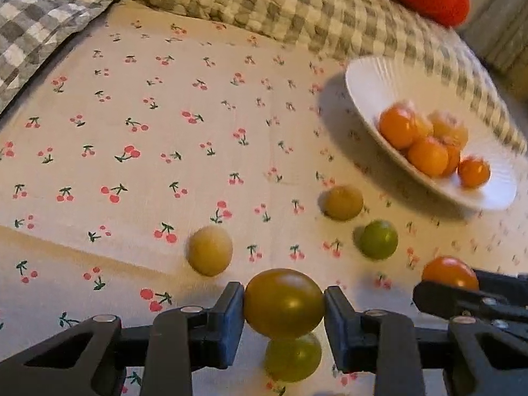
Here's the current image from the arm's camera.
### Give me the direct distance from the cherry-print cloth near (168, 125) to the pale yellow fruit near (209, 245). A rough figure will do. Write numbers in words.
one hundred eighteen millimetres

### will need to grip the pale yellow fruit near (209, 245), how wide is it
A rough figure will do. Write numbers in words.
twenty-six millimetres

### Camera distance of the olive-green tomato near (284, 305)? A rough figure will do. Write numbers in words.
one hundred forty-four millimetres

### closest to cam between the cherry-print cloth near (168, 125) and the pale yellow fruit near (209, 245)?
the pale yellow fruit

